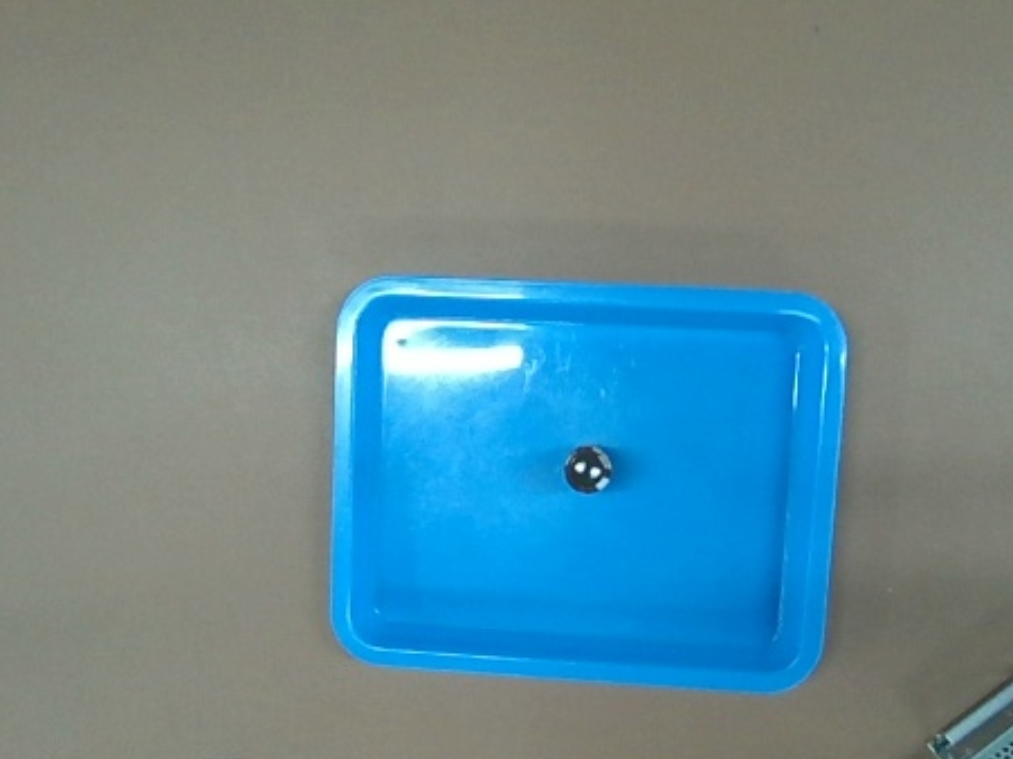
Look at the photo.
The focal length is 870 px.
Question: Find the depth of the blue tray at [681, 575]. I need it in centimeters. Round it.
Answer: 61 cm.

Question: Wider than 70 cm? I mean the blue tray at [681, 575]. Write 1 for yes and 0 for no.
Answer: 0

